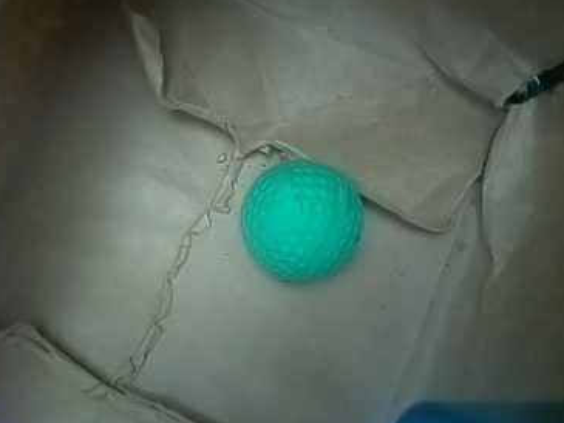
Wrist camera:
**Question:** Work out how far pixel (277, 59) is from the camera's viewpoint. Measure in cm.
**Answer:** 20.8cm from the camera.

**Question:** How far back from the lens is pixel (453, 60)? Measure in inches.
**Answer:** I'd say 8.1in.

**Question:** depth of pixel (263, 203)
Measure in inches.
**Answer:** That's 6.6in.

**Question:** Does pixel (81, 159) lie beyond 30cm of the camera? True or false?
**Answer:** False.

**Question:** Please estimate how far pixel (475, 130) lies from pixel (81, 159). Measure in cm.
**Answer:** Close to 15.2cm.

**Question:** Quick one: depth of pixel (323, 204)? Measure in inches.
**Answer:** It's 6.5in away.

